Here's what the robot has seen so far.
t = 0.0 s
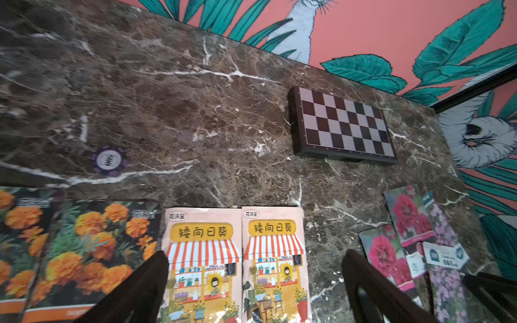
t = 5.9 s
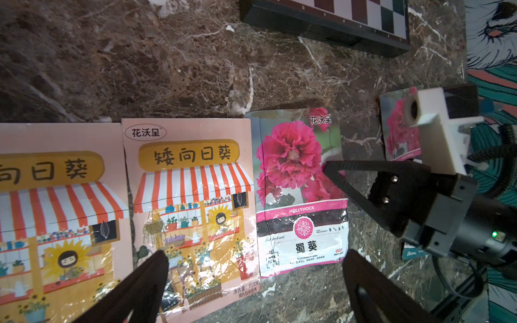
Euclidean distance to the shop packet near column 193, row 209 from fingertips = 91 mm
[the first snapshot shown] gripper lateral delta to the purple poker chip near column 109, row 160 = 199 mm left
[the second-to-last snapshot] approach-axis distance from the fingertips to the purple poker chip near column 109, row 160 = 159 mm
